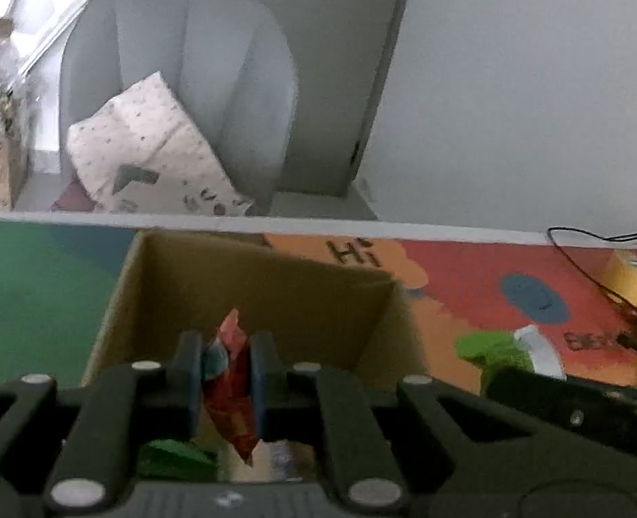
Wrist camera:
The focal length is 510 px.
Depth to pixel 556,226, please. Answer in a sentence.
The depth is 1.21 m.
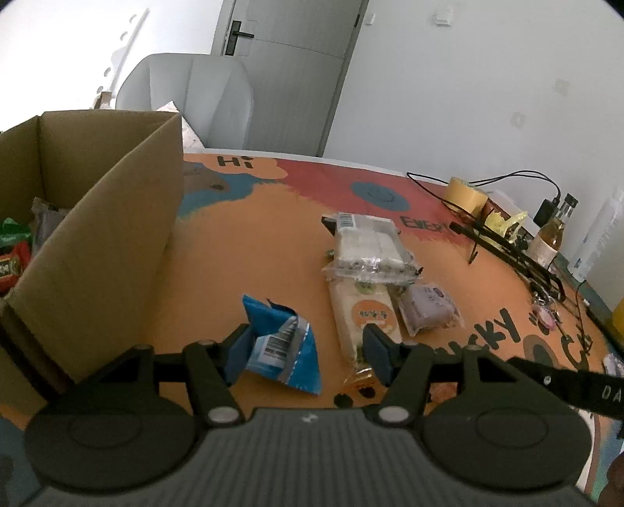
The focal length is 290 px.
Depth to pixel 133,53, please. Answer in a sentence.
The depth is 1.13 m.
